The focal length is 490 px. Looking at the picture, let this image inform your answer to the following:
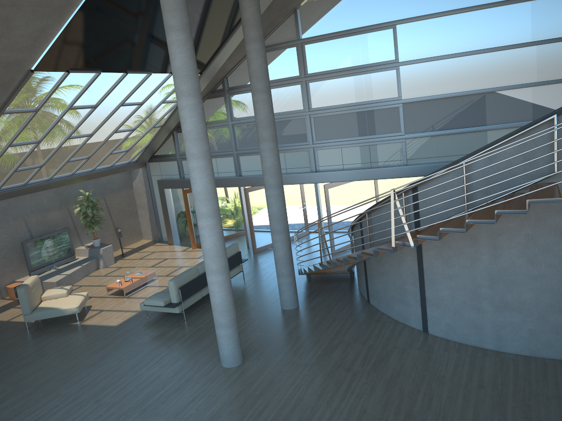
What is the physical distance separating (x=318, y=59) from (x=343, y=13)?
4.10 ft

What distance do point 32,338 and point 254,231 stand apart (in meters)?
6.39

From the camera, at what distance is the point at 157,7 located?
878 centimetres

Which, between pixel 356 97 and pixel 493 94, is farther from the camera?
pixel 356 97

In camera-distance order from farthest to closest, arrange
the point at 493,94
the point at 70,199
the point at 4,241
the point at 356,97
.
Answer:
1. the point at 70,199
2. the point at 4,241
3. the point at 356,97
4. the point at 493,94

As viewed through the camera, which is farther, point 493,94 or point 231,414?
point 493,94

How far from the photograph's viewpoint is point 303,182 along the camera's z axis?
1333cm

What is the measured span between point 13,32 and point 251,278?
7.41 meters

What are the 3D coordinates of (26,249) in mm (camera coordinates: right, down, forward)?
(-7060, 1089, 13508)

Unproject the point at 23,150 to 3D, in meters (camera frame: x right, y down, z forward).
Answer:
(-5.74, -1.34, 10.86)

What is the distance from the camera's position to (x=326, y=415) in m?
6.45

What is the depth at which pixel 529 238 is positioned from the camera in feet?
22.4

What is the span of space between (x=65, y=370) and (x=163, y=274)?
5053 millimetres

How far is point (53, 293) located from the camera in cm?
1134

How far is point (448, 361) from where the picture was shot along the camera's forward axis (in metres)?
7.36

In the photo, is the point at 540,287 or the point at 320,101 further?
the point at 320,101

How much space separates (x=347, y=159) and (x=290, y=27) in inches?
149

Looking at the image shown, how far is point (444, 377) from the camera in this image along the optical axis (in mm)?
6962

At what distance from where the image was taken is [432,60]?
11573mm

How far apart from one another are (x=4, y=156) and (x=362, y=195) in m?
9.02

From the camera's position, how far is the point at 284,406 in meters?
6.78

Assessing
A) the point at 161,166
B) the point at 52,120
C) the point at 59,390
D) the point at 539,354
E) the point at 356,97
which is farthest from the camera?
the point at 161,166

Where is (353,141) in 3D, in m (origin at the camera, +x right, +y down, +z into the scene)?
(1.88, -1.81, 12.71)
